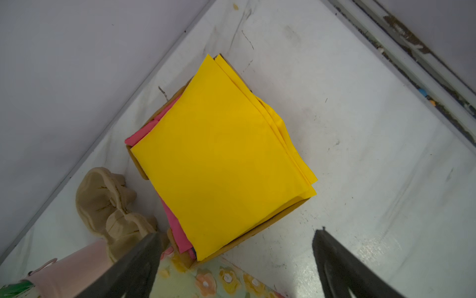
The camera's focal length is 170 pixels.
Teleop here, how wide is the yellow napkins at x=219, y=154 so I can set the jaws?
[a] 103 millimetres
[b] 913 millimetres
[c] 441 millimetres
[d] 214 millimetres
d

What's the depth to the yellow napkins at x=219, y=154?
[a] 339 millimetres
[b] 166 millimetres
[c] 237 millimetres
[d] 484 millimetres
c

